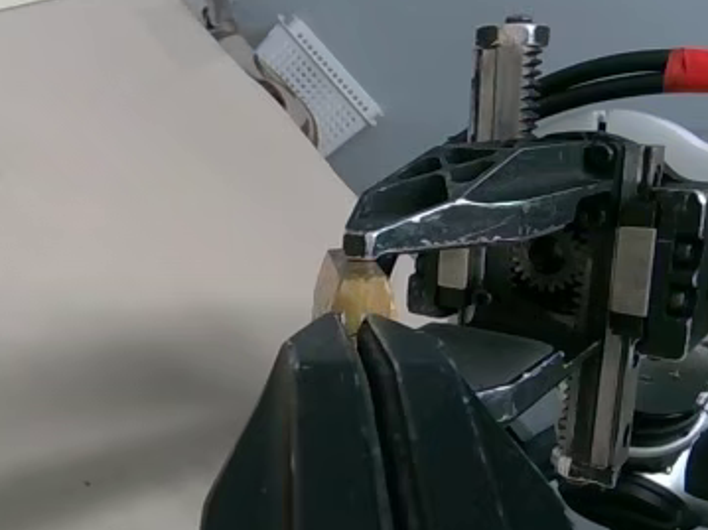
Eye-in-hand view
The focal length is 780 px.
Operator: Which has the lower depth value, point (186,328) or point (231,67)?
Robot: point (186,328)
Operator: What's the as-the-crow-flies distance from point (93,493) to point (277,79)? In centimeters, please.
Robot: 102.3
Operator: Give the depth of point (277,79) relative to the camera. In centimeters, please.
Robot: 121.1
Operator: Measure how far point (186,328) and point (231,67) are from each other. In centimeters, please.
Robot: 34.6
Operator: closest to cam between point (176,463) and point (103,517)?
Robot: point (103,517)
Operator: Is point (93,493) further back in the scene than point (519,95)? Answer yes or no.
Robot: yes
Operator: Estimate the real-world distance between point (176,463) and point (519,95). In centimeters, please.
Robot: 20.1
